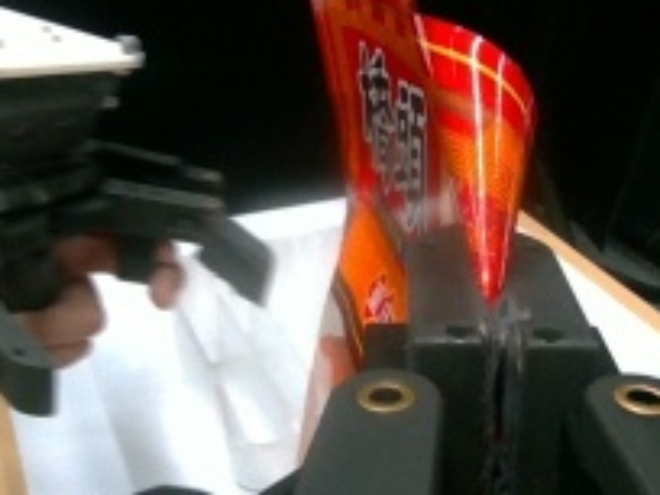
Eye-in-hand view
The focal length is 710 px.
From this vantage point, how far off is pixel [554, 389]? 0.079 metres
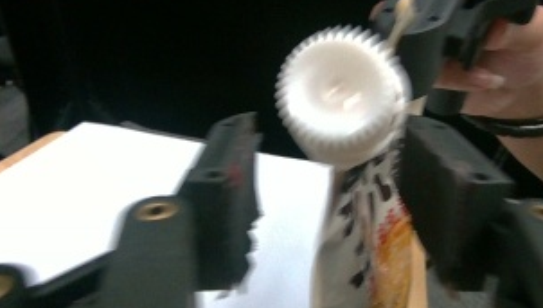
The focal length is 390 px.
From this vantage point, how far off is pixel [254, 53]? 1.217 metres
